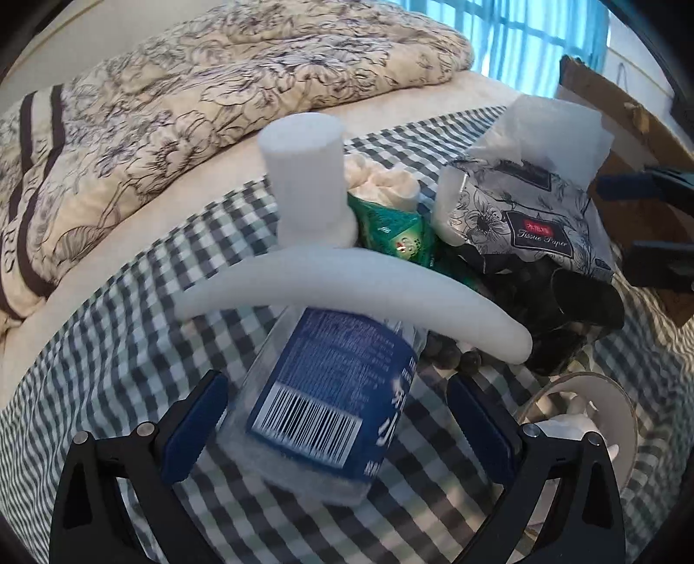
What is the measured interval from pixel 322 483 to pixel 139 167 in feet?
1.041

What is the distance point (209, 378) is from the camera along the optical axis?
9.5 centimetres

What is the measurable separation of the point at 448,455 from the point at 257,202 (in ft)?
0.688

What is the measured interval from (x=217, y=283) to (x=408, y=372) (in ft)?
0.275

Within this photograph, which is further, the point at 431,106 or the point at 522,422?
the point at 431,106

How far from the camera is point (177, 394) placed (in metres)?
0.128

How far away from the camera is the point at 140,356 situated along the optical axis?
0.137m

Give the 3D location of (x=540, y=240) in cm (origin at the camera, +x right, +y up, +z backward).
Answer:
(9.8, 2.8, -9.9)

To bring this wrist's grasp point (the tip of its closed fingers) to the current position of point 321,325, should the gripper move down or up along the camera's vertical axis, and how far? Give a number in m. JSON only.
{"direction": "up", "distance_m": 0.026}

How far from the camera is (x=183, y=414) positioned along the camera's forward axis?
7.2cm

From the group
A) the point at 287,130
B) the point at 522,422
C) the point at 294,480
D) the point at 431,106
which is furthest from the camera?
the point at 431,106

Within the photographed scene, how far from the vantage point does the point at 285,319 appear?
0.305ft

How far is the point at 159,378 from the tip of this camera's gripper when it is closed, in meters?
0.109

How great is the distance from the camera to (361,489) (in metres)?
0.068

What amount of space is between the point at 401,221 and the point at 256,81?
271 millimetres

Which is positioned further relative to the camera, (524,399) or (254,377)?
(524,399)

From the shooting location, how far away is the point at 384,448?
3.04 inches

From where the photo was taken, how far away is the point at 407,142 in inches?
9.00

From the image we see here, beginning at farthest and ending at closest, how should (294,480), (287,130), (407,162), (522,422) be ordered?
(407,162) → (522,422) → (287,130) → (294,480)

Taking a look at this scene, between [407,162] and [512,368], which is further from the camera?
[407,162]

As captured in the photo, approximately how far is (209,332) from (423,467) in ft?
0.450

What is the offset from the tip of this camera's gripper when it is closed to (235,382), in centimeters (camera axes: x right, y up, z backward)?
(-5.4, -1.1, -0.1)

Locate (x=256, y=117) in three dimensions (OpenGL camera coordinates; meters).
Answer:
(-0.094, 0.211, -0.251)

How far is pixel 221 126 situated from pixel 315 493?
1.067ft

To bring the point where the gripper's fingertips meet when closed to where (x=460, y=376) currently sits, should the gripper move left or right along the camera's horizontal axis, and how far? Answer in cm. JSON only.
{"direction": "right", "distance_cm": 5.1}

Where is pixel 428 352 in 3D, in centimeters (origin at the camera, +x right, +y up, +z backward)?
(4.8, -2.8, -13.2)

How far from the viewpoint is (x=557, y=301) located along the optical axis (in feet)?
0.291
